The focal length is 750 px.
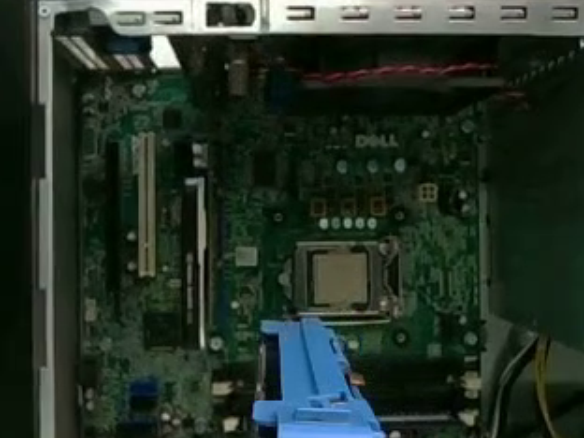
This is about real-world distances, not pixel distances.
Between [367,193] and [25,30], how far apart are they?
233mm

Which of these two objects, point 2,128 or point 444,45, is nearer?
point 2,128

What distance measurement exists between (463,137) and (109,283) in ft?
0.767

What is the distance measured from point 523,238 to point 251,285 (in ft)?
0.525

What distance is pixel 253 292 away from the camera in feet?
1.487

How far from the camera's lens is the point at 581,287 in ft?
1.115

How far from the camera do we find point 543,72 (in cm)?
37.9

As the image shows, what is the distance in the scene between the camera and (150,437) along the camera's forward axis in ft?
1.456

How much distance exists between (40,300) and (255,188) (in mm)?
183

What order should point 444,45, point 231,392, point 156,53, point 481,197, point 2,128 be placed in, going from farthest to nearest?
point 481,197 → point 231,392 → point 156,53 → point 444,45 → point 2,128

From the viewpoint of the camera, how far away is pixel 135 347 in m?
0.448

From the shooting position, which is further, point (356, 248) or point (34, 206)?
point (356, 248)

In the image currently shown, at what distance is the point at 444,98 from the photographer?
0.374 metres

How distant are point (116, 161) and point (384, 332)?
192 millimetres

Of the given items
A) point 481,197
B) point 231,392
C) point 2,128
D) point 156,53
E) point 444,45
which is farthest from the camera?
point 481,197

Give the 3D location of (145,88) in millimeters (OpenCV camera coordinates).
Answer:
(-90, -79, 448)

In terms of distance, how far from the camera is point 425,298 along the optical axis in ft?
1.513

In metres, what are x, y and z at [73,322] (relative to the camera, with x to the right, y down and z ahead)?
(-0.122, 0.058, 0.414)

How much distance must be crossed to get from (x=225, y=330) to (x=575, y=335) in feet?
0.659

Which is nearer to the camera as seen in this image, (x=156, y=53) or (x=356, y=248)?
(x=156, y=53)

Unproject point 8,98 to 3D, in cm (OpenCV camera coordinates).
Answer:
(-11.4, -4.8, 29.2)

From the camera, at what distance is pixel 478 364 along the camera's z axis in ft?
1.506

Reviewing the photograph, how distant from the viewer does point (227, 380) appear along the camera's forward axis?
1.440ft
